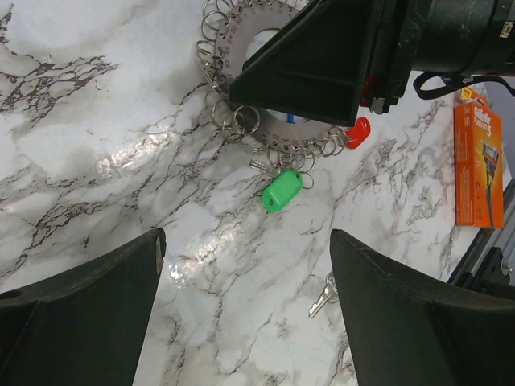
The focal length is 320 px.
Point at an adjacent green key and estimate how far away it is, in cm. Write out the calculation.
Position in the image: (278, 195)
Opposite edges: (273, 181), (291, 199)
Size in pixels = sqrt((291 - 273)^2 + (199 - 181)^2) = 25 px
Real size ≈ 2.2 cm
Distance = focal length * real size / size in pixels = 320 * 2.2 / 25 = 28.2 cm
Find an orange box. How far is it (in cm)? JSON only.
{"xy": [478, 128], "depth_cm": 45.6}
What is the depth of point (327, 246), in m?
0.299
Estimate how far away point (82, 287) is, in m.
0.082
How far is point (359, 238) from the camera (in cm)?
32.6
